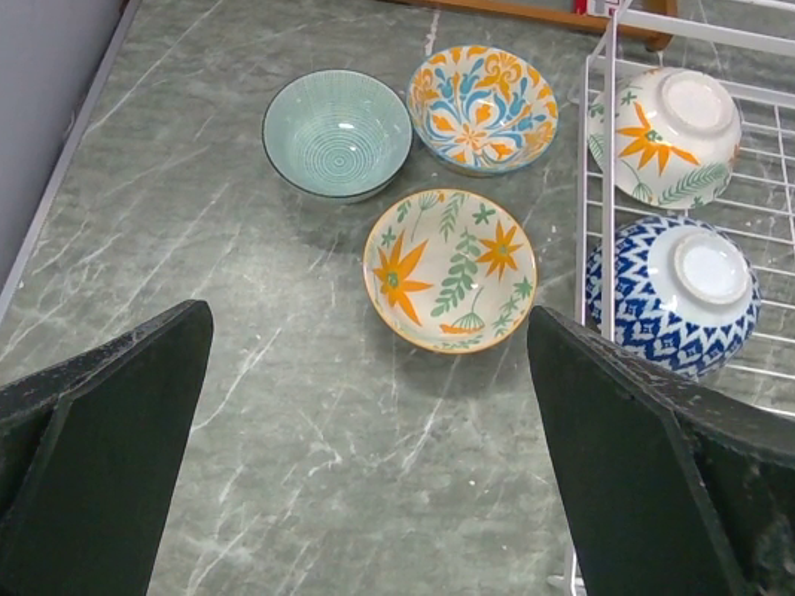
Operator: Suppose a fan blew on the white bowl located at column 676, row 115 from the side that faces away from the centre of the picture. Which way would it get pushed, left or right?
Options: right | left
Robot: left
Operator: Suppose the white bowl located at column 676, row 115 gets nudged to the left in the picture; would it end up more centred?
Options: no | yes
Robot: yes
